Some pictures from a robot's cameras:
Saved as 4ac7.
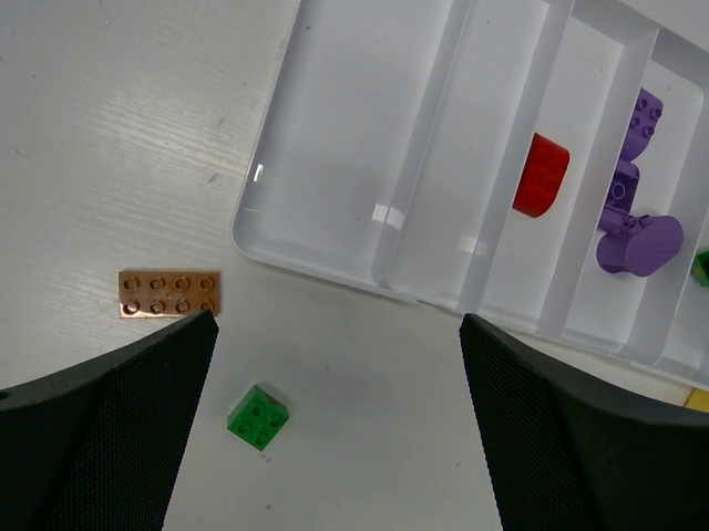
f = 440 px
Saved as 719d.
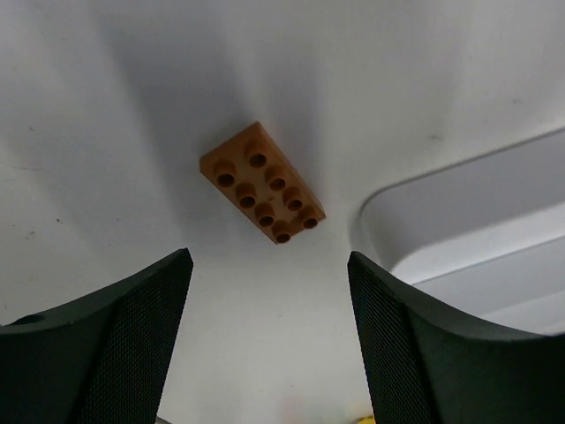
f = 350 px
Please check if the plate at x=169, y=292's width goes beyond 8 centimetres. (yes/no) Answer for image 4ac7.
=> no
